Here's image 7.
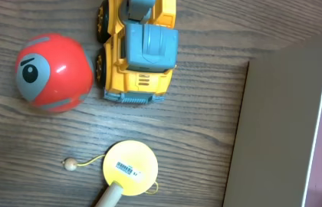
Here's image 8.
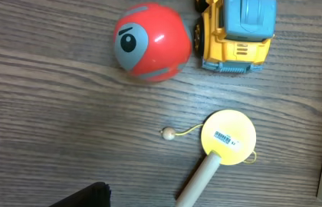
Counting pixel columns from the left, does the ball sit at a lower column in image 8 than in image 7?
no

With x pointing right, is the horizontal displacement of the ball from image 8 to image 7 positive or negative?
negative

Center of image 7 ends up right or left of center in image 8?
right

